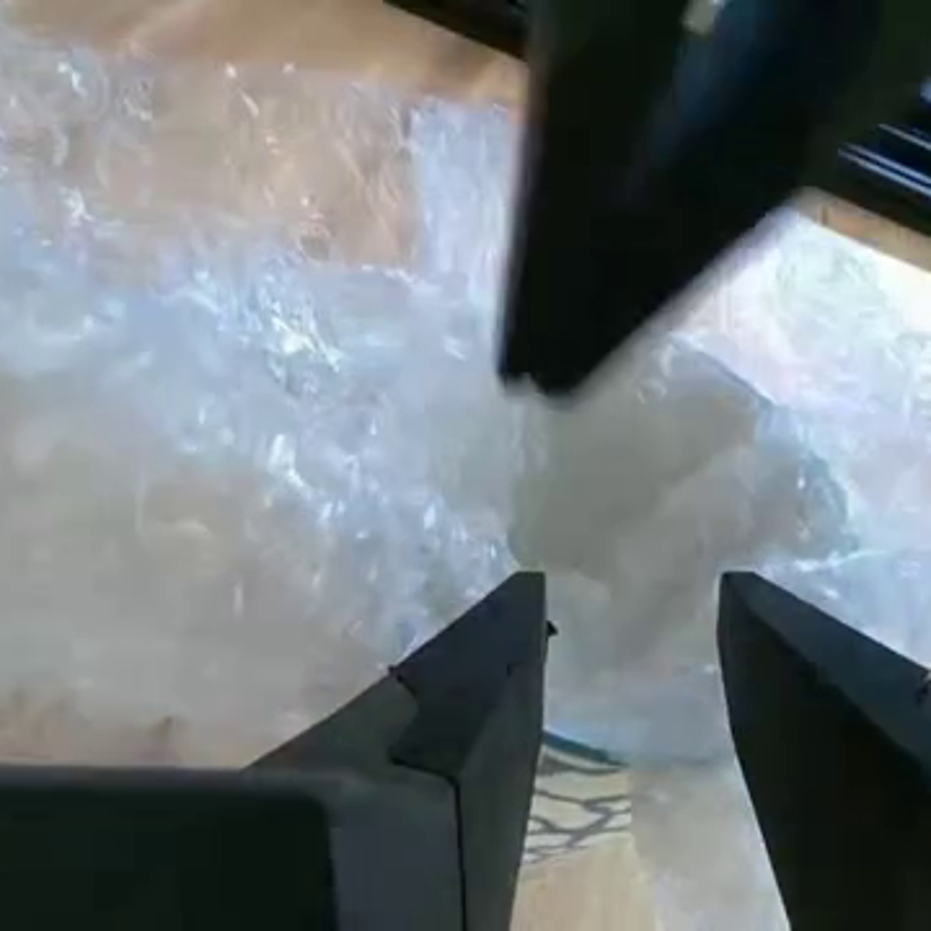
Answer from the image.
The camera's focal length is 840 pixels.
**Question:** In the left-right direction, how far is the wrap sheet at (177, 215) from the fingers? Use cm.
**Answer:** 13.5 left

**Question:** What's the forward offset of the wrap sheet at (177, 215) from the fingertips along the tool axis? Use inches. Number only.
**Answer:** 7.5

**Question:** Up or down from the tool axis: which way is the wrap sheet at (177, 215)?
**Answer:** up

